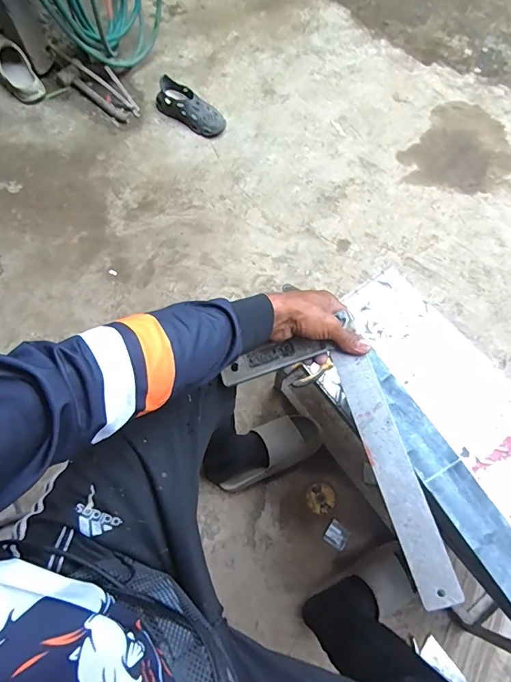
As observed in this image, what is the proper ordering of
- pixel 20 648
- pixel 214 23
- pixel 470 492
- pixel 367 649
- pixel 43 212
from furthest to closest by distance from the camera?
pixel 214 23, pixel 43 212, pixel 367 649, pixel 470 492, pixel 20 648

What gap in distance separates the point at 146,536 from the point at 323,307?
33.9 centimetres

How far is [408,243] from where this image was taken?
1269mm

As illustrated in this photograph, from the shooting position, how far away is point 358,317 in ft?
2.706

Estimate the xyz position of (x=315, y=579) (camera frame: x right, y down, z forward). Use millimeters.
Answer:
(135, 532, 910)

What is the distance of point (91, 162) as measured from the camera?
135.7cm

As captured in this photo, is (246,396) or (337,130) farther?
(337,130)

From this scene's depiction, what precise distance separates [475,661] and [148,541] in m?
0.814

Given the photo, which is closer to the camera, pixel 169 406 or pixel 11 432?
pixel 11 432

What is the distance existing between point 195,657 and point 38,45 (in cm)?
183.1

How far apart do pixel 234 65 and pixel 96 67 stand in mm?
533

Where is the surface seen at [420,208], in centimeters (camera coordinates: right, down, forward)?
(53.8, -43.1, 132.7)

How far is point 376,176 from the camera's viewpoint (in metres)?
1.378

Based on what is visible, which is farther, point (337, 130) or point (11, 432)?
point (337, 130)

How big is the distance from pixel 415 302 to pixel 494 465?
1.094 ft

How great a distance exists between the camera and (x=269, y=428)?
97.8 cm

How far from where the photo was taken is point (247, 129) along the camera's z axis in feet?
4.774

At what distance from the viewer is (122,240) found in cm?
125.5

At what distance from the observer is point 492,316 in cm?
115.9

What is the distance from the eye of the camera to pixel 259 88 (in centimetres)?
157.6

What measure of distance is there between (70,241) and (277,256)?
0.629m

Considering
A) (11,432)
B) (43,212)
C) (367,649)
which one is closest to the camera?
(11,432)

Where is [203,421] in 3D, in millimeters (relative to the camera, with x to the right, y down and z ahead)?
(-67, 105, 530)
